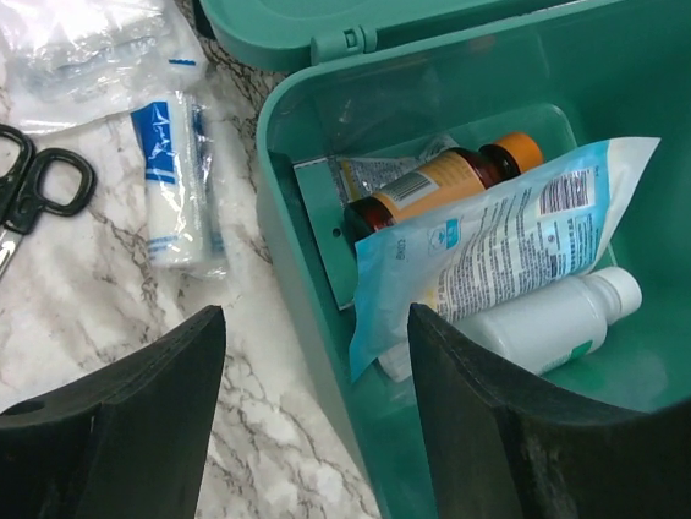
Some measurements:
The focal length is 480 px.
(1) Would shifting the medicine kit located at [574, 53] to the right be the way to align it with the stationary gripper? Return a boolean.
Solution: false
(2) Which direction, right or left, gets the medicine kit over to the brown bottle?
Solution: left
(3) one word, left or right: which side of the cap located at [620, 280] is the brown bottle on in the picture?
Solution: left
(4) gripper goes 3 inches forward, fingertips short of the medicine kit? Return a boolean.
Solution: true
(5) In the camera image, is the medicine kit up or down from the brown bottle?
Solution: up
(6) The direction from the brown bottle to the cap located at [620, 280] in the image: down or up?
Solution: down
